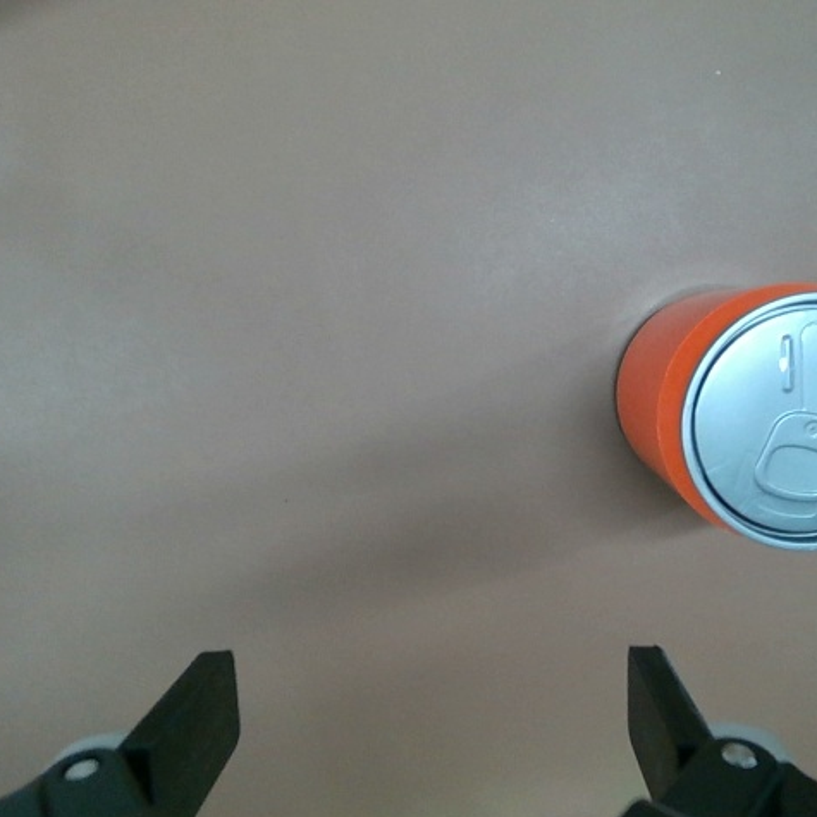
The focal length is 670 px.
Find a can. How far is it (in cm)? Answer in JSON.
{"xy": [785, 403], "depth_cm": 43.2}
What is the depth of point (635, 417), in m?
0.54
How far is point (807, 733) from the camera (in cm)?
66.2
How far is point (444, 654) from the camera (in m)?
0.67
